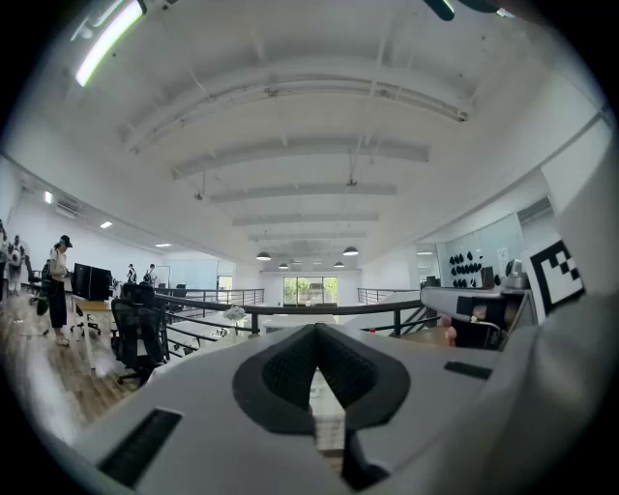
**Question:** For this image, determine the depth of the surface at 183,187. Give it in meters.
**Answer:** The surface at 183,187 sits about 2.847 m away.

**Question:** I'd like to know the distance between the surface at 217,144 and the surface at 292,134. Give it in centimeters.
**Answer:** Approximately 143.5 cm.

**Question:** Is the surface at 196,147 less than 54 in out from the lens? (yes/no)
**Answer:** No

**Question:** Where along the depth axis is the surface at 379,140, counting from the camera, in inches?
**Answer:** I'd say 83.7 in.

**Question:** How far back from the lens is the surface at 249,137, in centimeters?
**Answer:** Its depth is about 211.0 cm.

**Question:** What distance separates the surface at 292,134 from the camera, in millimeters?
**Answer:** Roughly 2165 mm.

